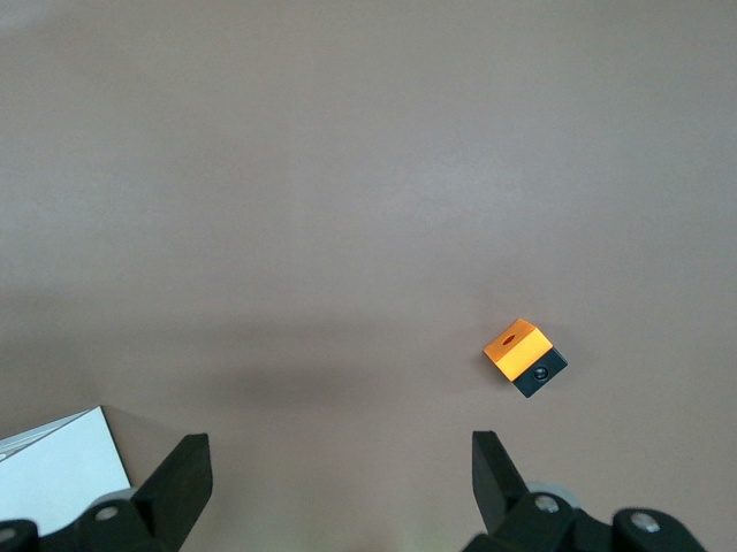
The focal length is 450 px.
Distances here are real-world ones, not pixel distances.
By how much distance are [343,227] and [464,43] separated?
12.05 inches

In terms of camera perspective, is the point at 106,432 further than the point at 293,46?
Yes

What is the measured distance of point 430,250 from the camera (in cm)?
64.3

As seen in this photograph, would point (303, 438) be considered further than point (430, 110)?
Yes

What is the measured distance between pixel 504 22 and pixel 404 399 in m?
0.554

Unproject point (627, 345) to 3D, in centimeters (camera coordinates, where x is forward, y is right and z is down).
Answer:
(64.4, 37.3, 9.9)

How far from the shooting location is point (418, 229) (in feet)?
2.102

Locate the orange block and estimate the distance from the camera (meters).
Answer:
[524, 357], 0.576 meters

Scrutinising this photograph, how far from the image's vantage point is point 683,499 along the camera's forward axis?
2.173 ft

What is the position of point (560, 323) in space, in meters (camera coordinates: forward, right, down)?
(0.645, 0.275, 0.067)

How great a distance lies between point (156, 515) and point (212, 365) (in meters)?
0.589

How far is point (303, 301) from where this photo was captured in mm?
656

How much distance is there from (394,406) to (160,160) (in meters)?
0.500

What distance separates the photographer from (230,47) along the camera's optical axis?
62.7 cm

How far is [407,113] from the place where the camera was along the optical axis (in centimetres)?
62.6

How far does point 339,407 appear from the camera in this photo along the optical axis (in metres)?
0.669

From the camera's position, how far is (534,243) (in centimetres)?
63.7
